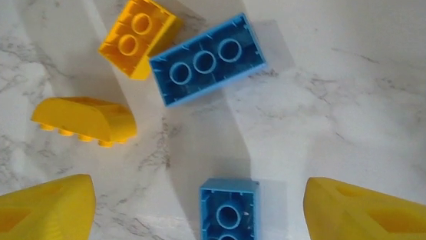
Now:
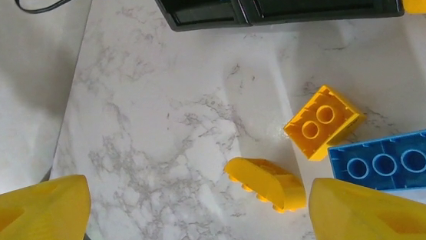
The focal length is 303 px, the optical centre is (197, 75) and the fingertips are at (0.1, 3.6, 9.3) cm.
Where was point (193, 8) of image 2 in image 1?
out of view
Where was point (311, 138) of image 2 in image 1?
[129, 54]
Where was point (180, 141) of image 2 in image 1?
out of view
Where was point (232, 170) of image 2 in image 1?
[43, 115]
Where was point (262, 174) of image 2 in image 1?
[80, 108]
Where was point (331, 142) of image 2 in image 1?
[151, 53]
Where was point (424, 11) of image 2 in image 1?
out of view
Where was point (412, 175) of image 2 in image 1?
[229, 66]
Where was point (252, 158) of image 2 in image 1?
[67, 97]
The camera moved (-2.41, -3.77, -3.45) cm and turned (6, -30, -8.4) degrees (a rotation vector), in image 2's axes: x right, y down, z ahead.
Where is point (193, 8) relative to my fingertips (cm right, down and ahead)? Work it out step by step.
Match in image 1: out of view, so can't triangulate
Depth by eye ≈ 32.3 cm
Right of the camera = (x - centre x) · depth / focal length = (193 - 197) · 32.3 / 303 = -0.4 cm
Down from the camera = (y - centre y) · depth / focal length = (8 - 75) · 32.3 / 303 = -7.1 cm
Offset = (right, down, depth) - fingertips = (-0.4, -7.1, 32.3) - (0.1, 3.6, 9.3) = (-0.5, -10.7, 23.0) cm
Between the fingers? no
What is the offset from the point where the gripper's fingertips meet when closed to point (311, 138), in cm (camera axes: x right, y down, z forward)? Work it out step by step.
Match in image 1: (129, 54)
Lens distortion: small
Corrected for the turn = (129, 54) rotated by (-6, 30, 8.4) degrees = (293, 88)
Shift in y = 88 - 138 = -50 px
Pixels from centre = 88 - 75 = 13 px
Depth = (focal length · move down - pixels from centre · move ahead) / shift = (303 · (-3.77) - 13 · (-3.45)) / (-50) = (-1142.31 - (-44.85)) / (-50) = -1097.46 / (-50) = 21.9 cm
Right of the camera = (x - centre x) · depth / focal length = (311 - 197) · 21.9 / 303 = 8.2 cm
Down from the camera = (y - centre y) · depth / focal length = (138 - 75) · 21.9 / 303 = 4.6 cm
Offset = (right, down, depth) - fingertips = (8.2, 4.6, 21.9) - (0.1, 3.6, 9.3) = (8.1, 1.0, 12.6) cm
Between the fingers? no
